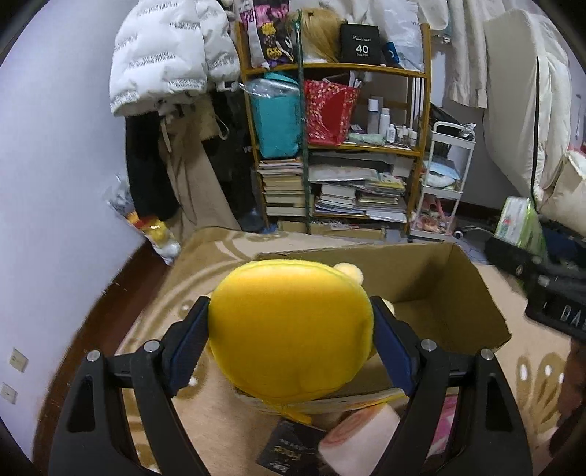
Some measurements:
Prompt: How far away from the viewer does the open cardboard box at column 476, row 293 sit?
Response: approximately 18.0 cm

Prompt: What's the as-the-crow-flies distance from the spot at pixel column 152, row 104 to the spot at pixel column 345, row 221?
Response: approximately 93.0 cm

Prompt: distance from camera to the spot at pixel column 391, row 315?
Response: approximately 9.0 cm

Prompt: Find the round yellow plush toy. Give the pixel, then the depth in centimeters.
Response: column 291, row 330, 9.4 cm

